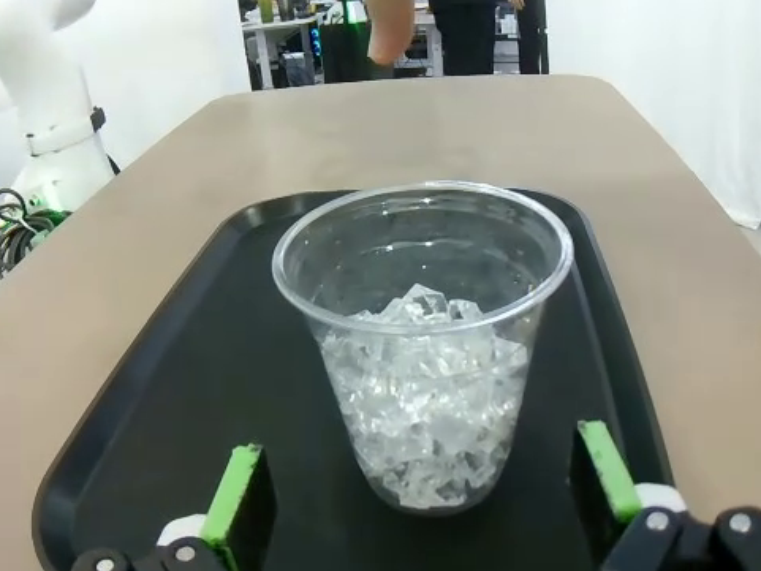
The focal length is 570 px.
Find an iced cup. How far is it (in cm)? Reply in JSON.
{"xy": [423, 285], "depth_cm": 22.3}
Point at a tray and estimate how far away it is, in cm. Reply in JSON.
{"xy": [222, 372], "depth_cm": 29.5}
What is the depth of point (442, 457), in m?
0.185
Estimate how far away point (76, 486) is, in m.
0.224
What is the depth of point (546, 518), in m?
0.201
